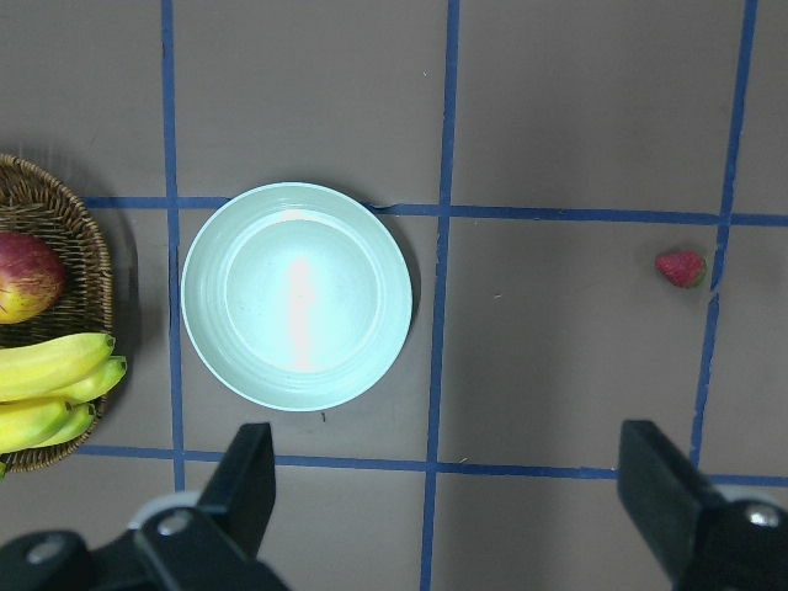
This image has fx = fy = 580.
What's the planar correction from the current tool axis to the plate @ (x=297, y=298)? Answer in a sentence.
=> It's 114 mm left and 38 mm down.
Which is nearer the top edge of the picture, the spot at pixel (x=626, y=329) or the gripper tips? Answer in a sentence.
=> The spot at pixel (x=626, y=329) is nearer the top of the picture than the gripper tips.
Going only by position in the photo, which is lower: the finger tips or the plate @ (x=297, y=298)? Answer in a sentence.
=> In the photo, the finger tips appear lower than the plate @ (x=297, y=298).
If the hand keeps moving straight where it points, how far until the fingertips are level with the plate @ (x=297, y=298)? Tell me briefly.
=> 349 mm ahead.
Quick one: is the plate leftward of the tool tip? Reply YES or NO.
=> YES.
